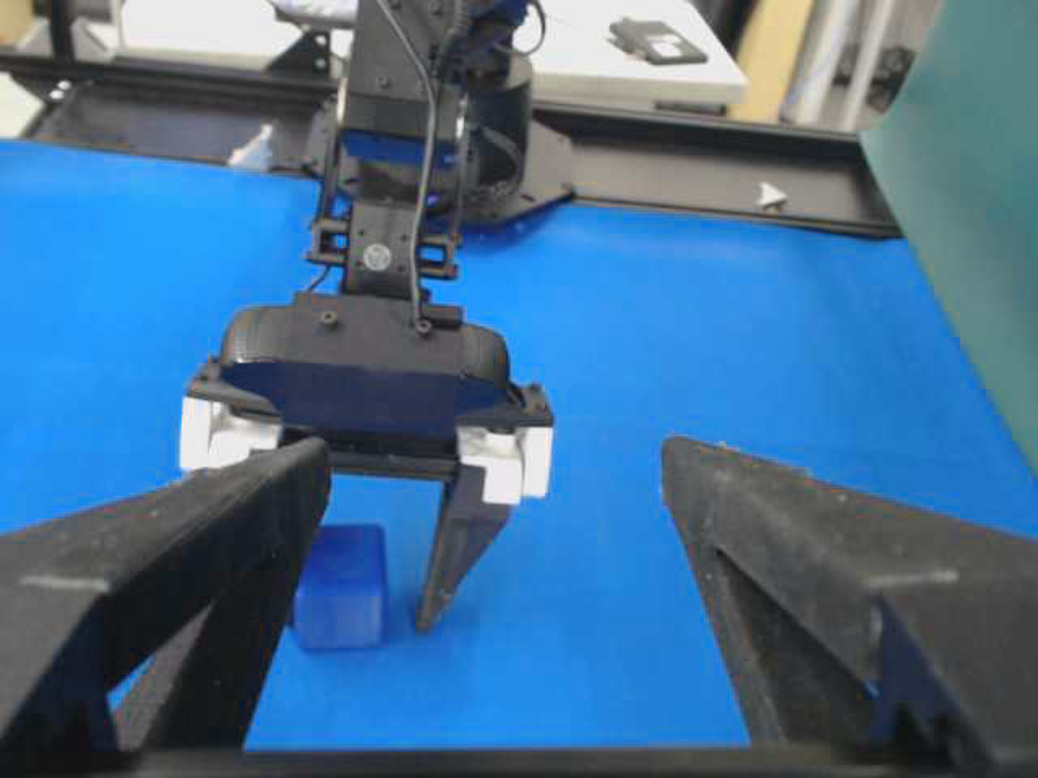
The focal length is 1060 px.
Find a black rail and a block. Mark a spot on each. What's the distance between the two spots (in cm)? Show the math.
Black rail: pixel (698, 140), depth ≈ 89.0 cm
Block: pixel (339, 585), depth ≈ 42.7 cm
Gap across the image ≈ 37.2 cm
Depth gap = 89.0 - 42.7 = 46.3 cm
Straight-line distance = sqrt(gap across the image^2 + depth gap^2) = sqrt(37.2^2 + 46.3^2) = 59.4 cm
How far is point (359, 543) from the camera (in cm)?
44.3
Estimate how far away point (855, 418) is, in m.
0.628
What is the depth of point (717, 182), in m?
0.840
